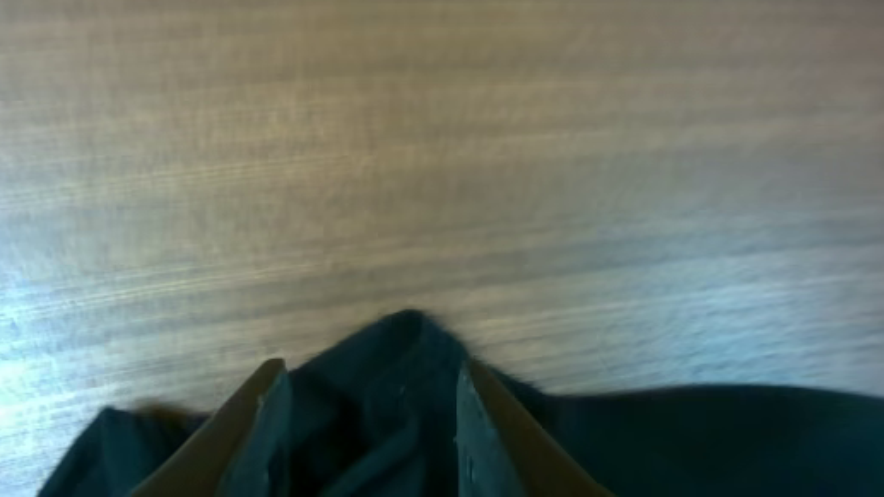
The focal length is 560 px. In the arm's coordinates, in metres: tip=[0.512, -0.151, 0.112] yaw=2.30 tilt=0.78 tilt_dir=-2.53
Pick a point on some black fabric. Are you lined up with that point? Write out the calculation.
Black fabric: at (703, 439)
Going straight down, the gripper lands at: (336, 378)
Offset right in the picture ≈ 0.148 m
Offset up in the picture ≈ -0.024 m
Picture right, in the arm's axes = (cos(yaw), sin(yaw)) = (cos(2.30), sin(2.30)) = (-0.666, 0.746)
Picture up, in the arm's axes = (-sin(yaw), cos(yaw)) = (-0.746, -0.666)
Move = offset right × picture right + offset up × picture up = 0.148 × (-0.666, 0.746) + (-0.024) × (-0.746, -0.666) = (-0.081, 0.126) m
Goal = tip + move = (0.512, -0.151) + (-0.081, 0.126) = (0.431, -0.025) m
Distance to move = √((-0.081)² + 0.126²) = 0.150 m
Lined up (within 0.02 m)? 0.150 ≥ 0.02, so no
